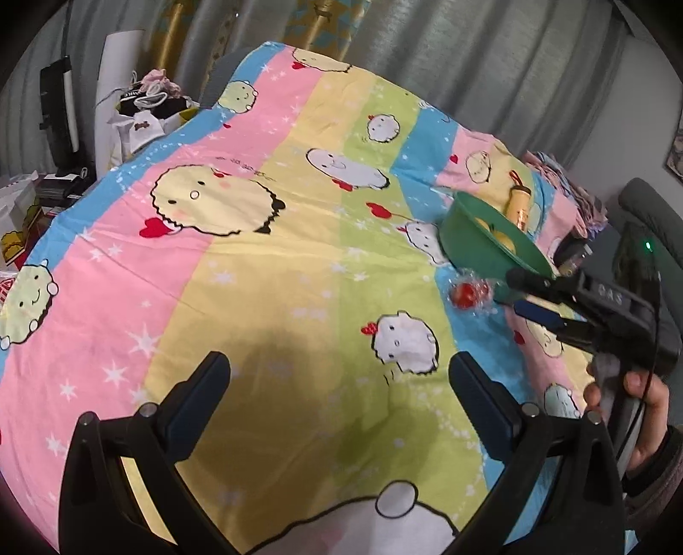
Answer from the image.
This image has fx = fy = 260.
In this image, the depth of the surface at (271,150) is roughly 39.8 cm.
The offset in depth of the surface at (428,168) relative to the surface at (440,461) is 44.9 cm.
The range from the camera to the surface at (535,366) is 25.5 cm.
Between the surface at (362,89) and the surface at (511,194), the more distant from the lens is the surface at (511,194).
Seen from the camera, the surface at (513,101) lies at a depth of 82.9 cm.
Taking depth into account, the surface at (511,194) and the surface at (271,150) are 65.4 cm apart.
